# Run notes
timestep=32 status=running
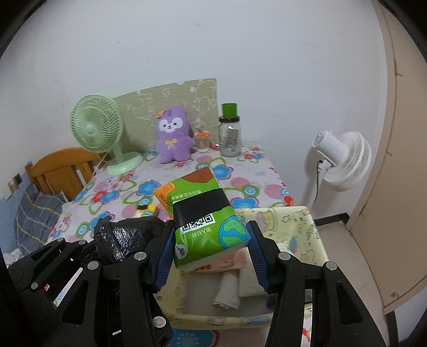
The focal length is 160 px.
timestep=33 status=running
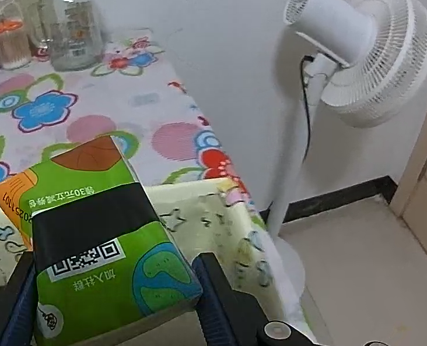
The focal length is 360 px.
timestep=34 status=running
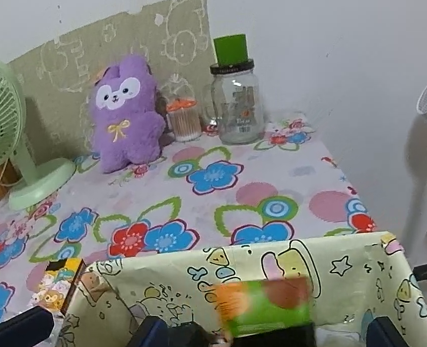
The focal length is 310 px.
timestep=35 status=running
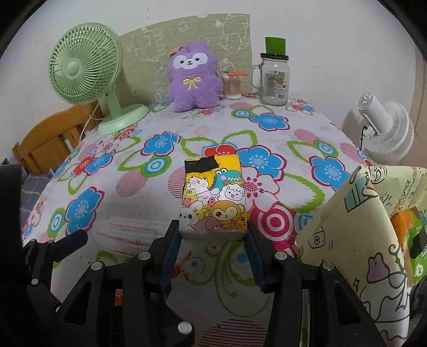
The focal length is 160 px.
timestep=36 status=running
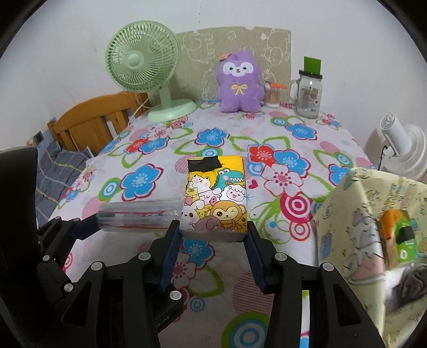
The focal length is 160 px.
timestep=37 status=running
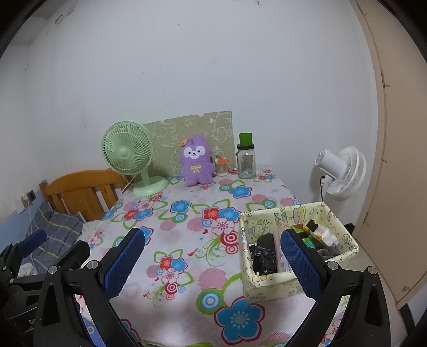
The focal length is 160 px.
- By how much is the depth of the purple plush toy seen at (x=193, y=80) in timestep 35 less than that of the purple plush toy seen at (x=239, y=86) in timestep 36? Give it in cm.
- 5.9 centimeters.
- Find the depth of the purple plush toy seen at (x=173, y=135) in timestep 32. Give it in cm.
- 55.4 centimeters.
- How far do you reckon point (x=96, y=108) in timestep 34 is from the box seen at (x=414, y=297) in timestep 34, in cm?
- 57.4 centimeters.
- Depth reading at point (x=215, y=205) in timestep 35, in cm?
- 11.8 centimeters.
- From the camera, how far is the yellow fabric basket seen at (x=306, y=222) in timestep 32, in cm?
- 20.0 centimeters.
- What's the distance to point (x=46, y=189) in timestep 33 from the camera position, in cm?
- 10.8 centimeters.
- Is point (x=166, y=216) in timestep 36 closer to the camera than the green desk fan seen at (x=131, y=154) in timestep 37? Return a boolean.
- True
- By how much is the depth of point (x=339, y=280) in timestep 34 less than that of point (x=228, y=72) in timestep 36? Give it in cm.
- 23.2 centimeters.
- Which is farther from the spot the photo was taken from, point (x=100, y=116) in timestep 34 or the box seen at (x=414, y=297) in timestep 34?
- Point (x=100, y=116) in timestep 34.
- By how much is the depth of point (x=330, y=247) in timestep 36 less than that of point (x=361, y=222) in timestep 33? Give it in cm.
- 112.6 centimeters.
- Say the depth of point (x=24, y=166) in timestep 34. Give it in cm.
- 56.8 centimeters.
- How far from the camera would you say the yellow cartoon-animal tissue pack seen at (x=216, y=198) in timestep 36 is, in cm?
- 12.1 centimeters.
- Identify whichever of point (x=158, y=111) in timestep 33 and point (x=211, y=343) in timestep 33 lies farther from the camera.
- Point (x=158, y=111) in timestep 33.
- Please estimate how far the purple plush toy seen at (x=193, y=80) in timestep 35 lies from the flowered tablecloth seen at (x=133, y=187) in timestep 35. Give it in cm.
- 29.1 centimeters.
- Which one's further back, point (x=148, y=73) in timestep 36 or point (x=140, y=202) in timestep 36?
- Point (x=148, y=73) in timestep 36.
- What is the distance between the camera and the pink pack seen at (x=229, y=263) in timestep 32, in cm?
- 22.6 centimeters.
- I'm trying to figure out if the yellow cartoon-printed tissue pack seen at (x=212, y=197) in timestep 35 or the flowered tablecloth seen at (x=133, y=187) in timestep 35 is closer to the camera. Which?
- The yellow cartoon-printed tissue pack.
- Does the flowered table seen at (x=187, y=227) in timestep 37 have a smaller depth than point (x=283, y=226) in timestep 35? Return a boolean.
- False
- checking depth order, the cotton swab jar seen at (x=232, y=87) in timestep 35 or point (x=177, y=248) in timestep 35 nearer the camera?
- Point (x=177, y=248) in timestep 35.
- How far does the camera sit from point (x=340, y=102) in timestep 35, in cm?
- 45.2 centimeters.
